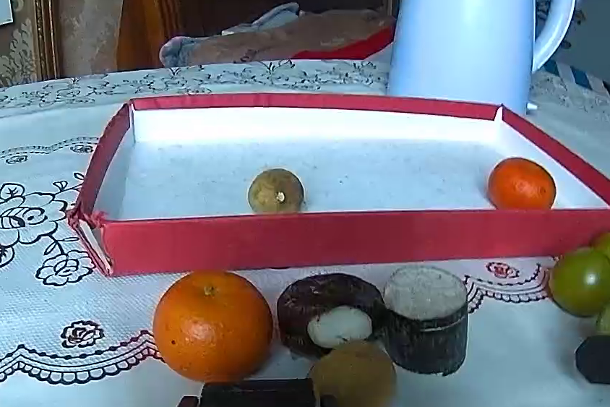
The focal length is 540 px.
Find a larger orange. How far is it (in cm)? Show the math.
Position in the image: (212, 319)
Endpoints: (152, 327), (272, 327)
Apparent size = 272 - 152 = 120 px
True size ≈ 4.2 cm
Depth = focal length · true size / apparent size = 540 · 4.2 / 120 = 18.9 cm
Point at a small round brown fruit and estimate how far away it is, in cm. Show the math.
Position in the image: (277, 191)
Endpoints: (248, 191), (303, 191)
Apparent size = 303 - 248 = 55 px
True size ≈ 3.0 cm
Depth = focal length · true size / apparent size = 540 · 3.0 / 55 = 29.5 cm
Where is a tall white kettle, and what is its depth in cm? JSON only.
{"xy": [465, 25], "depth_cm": 43.5}
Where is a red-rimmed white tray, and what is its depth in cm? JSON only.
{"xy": [393, 176], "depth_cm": 35.5}
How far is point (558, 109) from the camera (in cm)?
58.8
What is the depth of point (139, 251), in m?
0.238
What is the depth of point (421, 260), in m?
0.268
